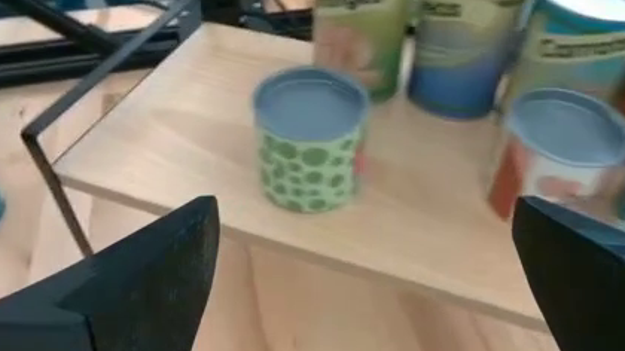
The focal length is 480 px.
Operator: Sorting the blue-lidded can at pixel 594,15 and the green-dotted can at pixel 310,100 by pixel x in ascending order, which comes first, the blue-lidded can at pixel 594,15 or the green-dotted can at pixel 310,100?
Robot: The green-dotted can
Operator: Splitting the image with a vertical line between the blue-lidded can at pixel 594,15 and the green-dotted can at pixel 310,100, is the blue-lidded can at pixel 594,15 in the right or left part?
Robot: Right
